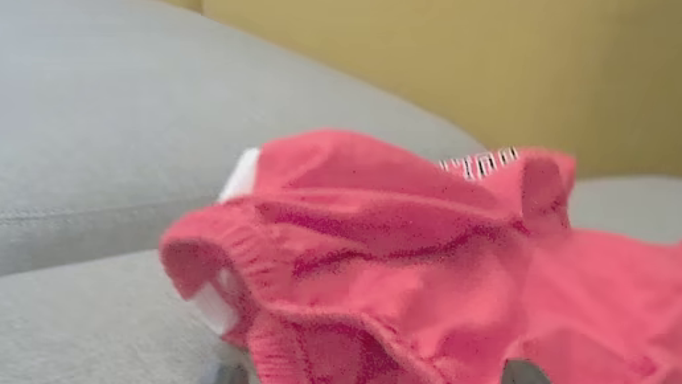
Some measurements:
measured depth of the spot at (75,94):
65.0cm
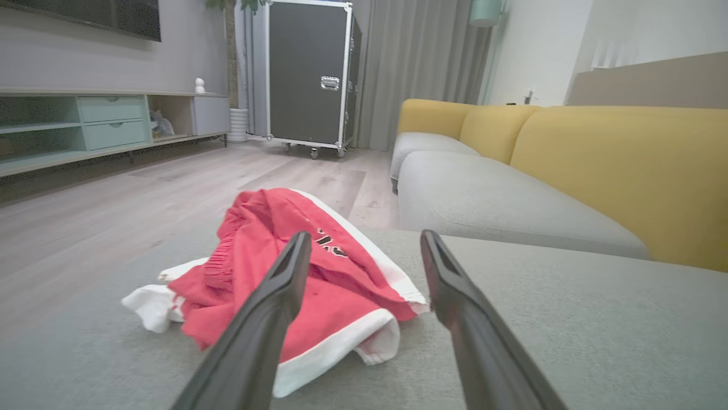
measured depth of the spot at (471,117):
237.8cm
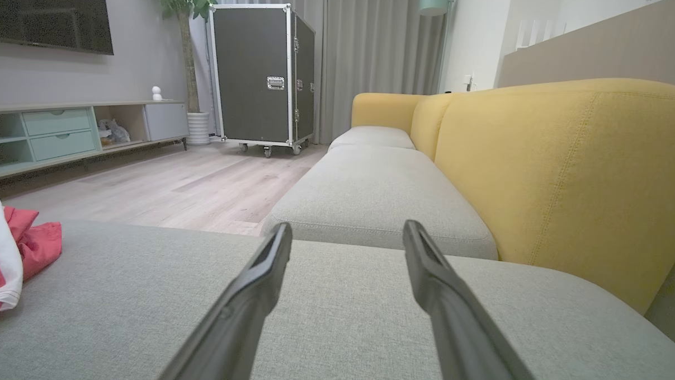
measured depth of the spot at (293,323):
27.7cm
